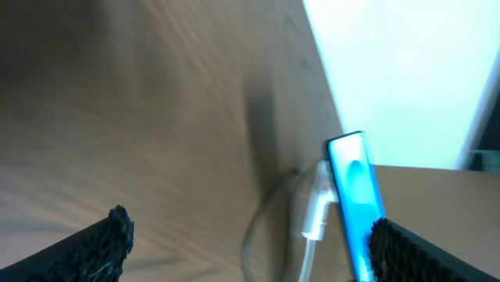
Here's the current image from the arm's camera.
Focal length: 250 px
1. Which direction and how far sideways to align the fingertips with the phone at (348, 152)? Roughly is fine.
right: 10cm
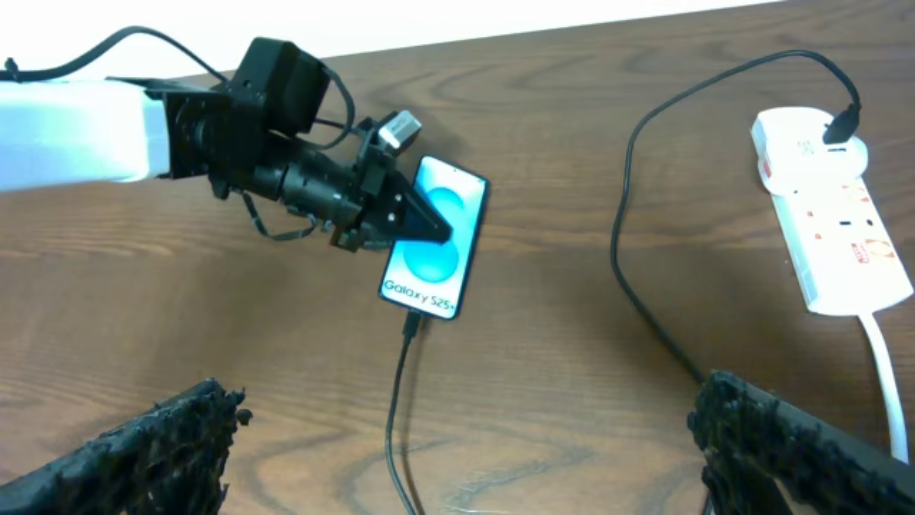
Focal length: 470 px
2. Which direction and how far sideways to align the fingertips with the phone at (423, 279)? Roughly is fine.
left: 3cm
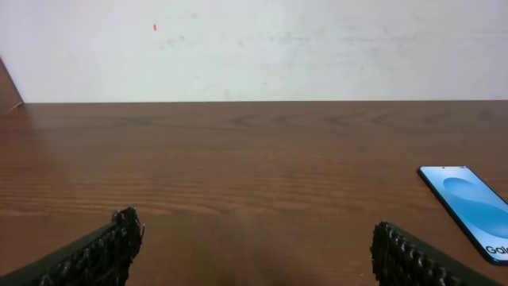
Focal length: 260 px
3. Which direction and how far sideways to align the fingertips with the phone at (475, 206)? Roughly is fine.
right: 27cm
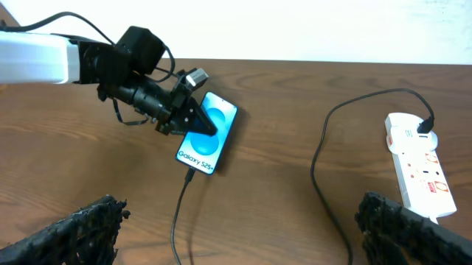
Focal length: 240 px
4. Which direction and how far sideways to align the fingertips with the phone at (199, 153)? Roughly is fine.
left: 6cm
